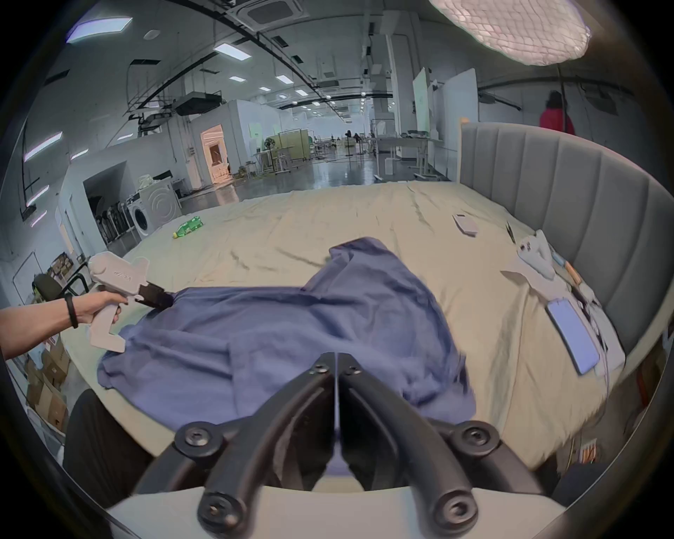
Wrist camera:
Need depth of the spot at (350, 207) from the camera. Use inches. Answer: ~27.6 in
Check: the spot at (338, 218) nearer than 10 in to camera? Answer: no
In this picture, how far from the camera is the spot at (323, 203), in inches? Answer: ~30.5 in
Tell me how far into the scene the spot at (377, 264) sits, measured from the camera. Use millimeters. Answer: ~385 mm
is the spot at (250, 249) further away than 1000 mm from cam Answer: no
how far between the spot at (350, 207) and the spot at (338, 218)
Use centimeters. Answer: ~10.6 cm
